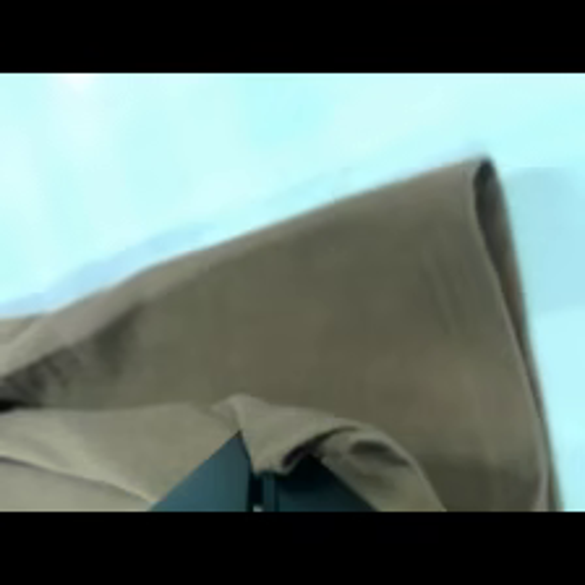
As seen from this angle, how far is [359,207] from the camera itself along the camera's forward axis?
209 mm

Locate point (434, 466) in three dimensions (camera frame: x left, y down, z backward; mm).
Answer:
(-63, 49, -210)

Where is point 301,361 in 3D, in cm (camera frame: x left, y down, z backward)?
(-1.9, 1.4, -23.5)

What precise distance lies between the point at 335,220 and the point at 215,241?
0.064 meters

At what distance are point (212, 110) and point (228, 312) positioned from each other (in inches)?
3.23

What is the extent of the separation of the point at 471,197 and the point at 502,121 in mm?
23

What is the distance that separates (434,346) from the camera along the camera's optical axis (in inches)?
8.11

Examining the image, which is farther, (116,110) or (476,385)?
(116,110)

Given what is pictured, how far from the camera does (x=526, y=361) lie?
0.624 feet

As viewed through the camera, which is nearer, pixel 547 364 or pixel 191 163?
pixel 547 364

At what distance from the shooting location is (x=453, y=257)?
0.195 meters

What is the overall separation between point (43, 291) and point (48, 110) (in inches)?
4.23

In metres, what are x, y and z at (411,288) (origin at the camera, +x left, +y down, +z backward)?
(-0.054, -0.013, -0.206)

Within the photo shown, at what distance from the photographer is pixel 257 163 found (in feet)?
0.773

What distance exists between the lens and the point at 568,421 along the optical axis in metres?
0.186

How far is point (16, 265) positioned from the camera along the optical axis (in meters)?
0.379

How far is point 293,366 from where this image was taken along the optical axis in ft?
0.779

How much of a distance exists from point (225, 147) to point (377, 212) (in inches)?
2.92

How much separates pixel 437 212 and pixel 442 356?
1.92 inches

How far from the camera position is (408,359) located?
0.212 metres
